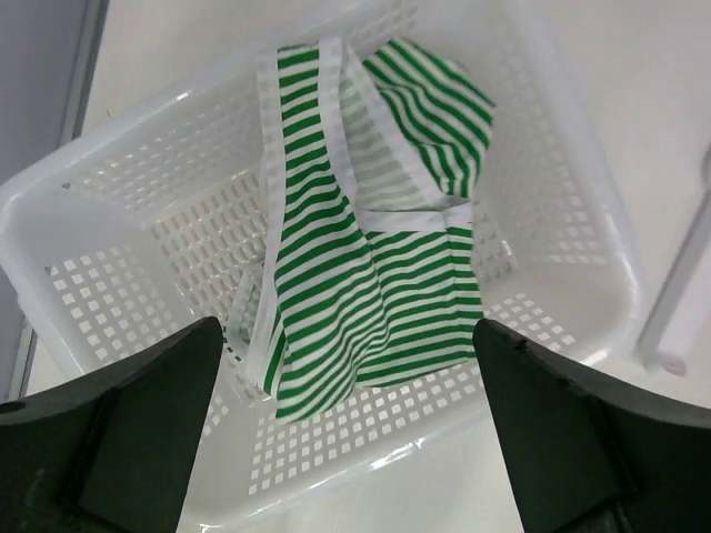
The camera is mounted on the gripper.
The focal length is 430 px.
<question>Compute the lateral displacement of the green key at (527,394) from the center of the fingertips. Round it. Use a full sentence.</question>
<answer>I can't find the green key in this picture.</answer>
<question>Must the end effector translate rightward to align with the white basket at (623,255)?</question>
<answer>Yes</answer>
